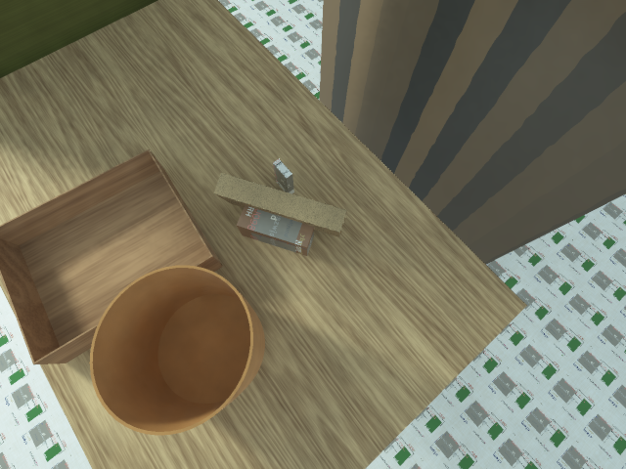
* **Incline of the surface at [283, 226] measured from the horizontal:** 0 deg
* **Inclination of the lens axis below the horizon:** 70 deg
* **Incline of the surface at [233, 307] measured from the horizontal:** 0 deg
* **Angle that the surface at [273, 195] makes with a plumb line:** 75 deg
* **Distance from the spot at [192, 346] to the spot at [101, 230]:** 22.9 centimeters
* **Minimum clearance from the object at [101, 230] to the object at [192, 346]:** 1.4 centimeters
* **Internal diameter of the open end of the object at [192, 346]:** 14.9 centimeters
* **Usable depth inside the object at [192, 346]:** 12.9 centimeters
